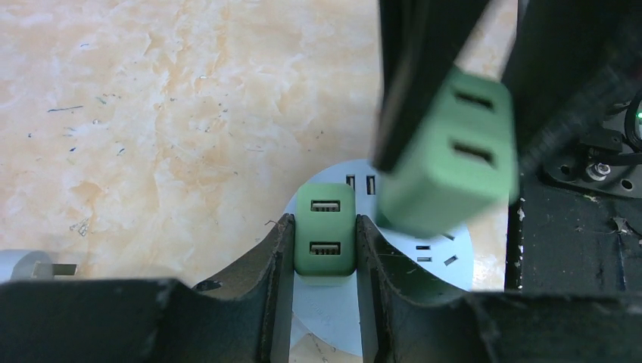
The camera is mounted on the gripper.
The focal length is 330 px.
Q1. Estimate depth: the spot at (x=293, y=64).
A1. The depth is 27.0 cm.

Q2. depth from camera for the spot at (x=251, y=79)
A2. Somewhere near 26.2 cm.

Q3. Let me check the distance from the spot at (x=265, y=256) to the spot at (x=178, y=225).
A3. About 13.7 cm, straight-line.

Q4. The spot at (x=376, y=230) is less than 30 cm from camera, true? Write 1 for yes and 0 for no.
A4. 1

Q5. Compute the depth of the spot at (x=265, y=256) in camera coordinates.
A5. It's roughly 9.6 cm from the lens.

